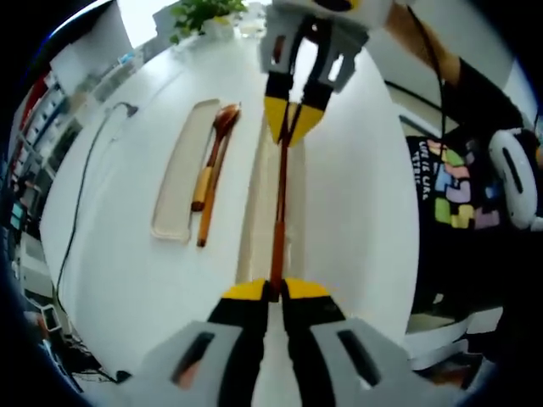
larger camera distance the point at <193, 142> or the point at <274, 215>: The point at <193, 142>
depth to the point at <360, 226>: 6.6 in
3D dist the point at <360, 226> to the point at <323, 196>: 2.0 in
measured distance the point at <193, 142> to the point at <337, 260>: 9.4 in
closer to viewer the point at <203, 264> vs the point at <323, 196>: The point at <203, 264>
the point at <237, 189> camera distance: 7.5 in
